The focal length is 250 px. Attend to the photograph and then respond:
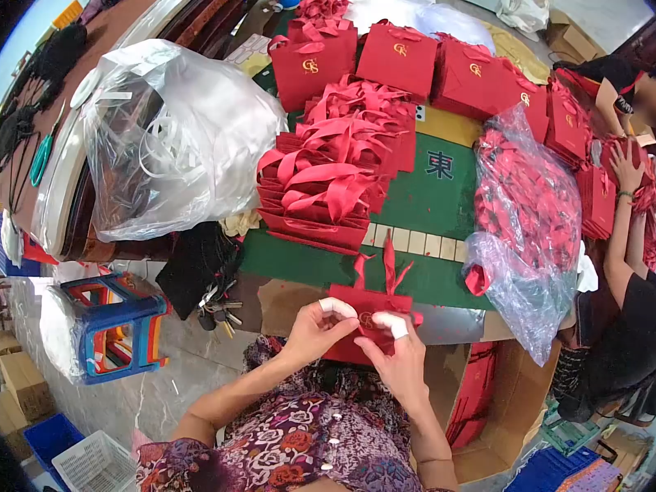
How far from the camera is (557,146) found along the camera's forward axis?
365 mm

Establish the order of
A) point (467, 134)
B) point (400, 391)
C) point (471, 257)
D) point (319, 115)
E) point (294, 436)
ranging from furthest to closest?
point (467, 134)
point (471, 257)
point (319, 115)
point (400, 391)
point (294, 436)

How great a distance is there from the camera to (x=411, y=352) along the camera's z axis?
0.981ft

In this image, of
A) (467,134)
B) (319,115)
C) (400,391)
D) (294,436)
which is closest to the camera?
(294,436)

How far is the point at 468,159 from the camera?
1.432 feet

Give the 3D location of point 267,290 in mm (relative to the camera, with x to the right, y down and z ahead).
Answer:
(-108, 78, 436)

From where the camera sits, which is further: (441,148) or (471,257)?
(441,148)

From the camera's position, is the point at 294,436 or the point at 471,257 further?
the point at 471,257

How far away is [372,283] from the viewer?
433 millimetres

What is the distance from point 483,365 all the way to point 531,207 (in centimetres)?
58.3

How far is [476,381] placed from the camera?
66.2cm

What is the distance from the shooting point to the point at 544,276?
1.206 ft

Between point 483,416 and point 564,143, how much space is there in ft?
3.08

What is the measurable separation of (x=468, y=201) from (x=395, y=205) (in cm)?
15.0

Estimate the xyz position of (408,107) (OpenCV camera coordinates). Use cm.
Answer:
(14.5, -25.3, 39.6)

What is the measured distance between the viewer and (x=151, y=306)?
0.76m

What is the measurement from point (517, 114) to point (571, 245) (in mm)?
282

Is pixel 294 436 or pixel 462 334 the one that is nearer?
pixel 294 436

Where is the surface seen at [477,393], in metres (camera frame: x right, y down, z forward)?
(0.522, 0.528, 0.668)

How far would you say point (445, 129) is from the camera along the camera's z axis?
443 millimetres

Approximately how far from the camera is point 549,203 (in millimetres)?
344

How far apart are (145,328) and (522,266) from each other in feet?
3.71

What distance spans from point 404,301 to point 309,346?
6.93 inches
